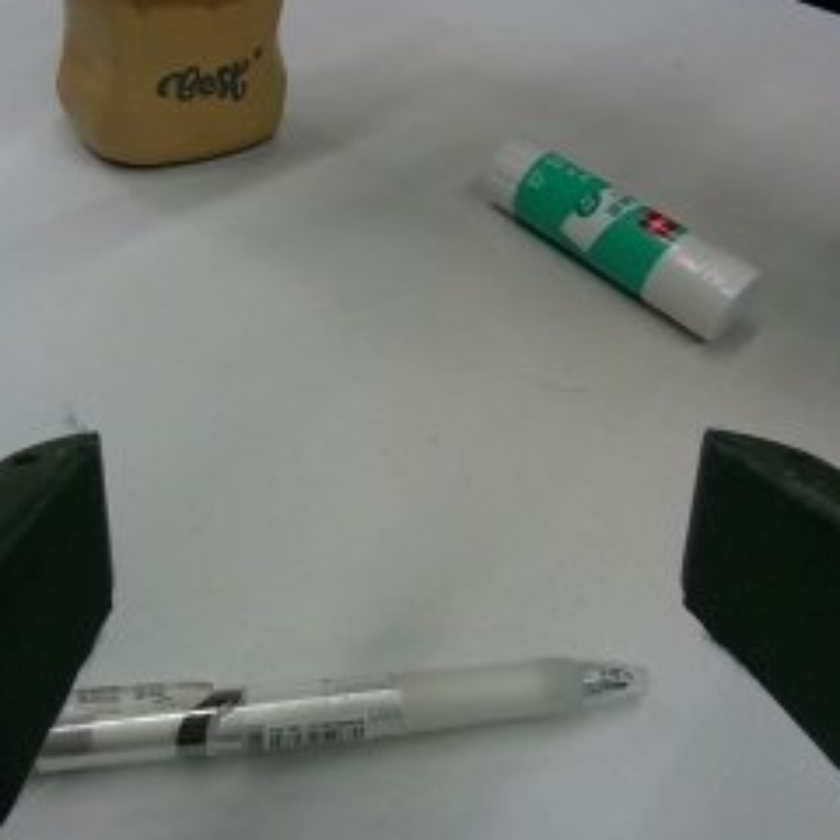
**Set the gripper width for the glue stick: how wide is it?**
2.6 centimetres

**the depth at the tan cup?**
25.5 centimetres

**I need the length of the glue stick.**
9.9 centimetres

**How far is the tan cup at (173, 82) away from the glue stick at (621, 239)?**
15.7 centimetres

